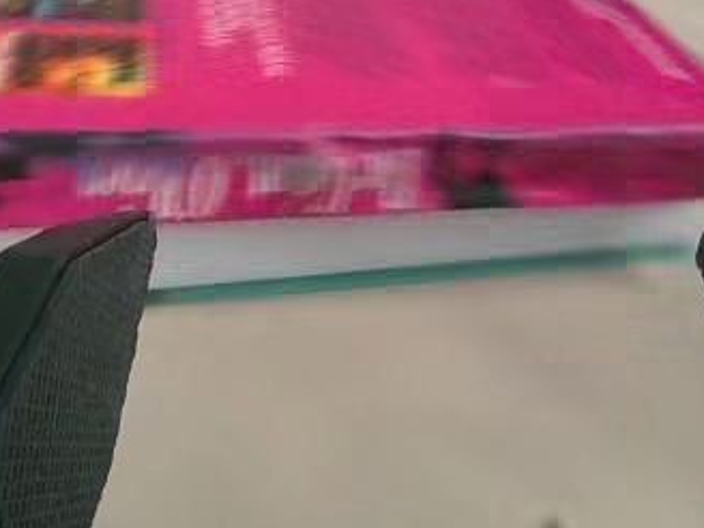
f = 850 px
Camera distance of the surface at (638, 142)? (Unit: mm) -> Roughly 235mm from the viewpoint.
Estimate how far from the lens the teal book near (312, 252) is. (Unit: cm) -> The camera is 24.1cm from the teal book near (312, 252).
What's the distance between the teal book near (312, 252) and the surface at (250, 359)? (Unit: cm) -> 3.6cm
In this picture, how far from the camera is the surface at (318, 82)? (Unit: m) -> It's roughly 0.221m from the lens.
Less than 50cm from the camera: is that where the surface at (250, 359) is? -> yes
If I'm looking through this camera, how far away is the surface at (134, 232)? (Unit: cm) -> It's roughly 9.9cm from the lens.
